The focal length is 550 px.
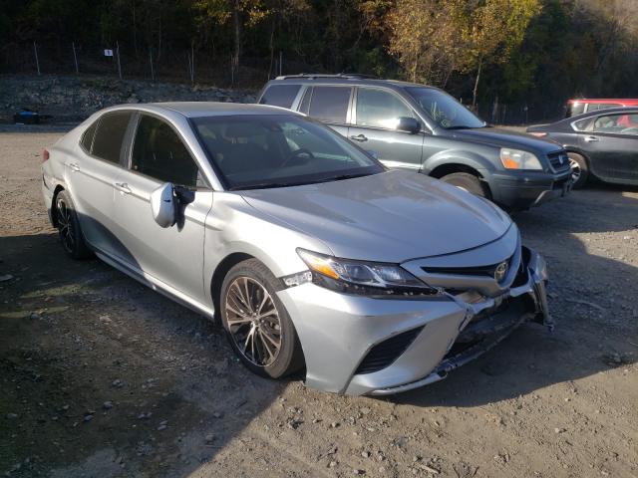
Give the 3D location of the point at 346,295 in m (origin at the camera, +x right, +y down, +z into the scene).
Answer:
(0.14, 0.29, 2.89)

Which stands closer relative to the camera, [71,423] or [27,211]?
[71,423]

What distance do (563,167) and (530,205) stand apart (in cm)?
87

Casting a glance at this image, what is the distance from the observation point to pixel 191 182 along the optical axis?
12.7ft

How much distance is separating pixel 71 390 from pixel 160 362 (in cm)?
57

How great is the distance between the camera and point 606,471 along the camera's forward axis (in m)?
2.71

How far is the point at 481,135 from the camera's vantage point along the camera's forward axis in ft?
22.7

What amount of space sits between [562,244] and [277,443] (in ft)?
15.3

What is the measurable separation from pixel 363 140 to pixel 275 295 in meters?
4.54

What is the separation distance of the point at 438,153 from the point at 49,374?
499cm

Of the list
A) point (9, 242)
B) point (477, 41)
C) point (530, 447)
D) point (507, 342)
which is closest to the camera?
point (530, 447)

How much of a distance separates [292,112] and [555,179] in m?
3.55

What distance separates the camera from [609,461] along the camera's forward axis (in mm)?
2775

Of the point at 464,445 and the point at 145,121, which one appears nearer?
the point at 464,445

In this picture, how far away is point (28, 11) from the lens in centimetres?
2902

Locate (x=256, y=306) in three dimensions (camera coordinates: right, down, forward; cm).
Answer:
(-38, 41, 339)

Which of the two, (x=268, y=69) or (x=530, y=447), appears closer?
(x=530, y=447)

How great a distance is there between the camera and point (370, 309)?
2.85 metres

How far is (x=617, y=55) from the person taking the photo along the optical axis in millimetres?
54719

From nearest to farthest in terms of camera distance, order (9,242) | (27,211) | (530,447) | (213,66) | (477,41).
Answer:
(530,447), (9,242), (27,211), (477,41), (213,66)

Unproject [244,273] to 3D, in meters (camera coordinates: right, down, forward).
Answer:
(-0.45, 0.21, 3.37)

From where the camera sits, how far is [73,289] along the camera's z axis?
484cm

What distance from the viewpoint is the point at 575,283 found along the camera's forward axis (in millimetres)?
5023
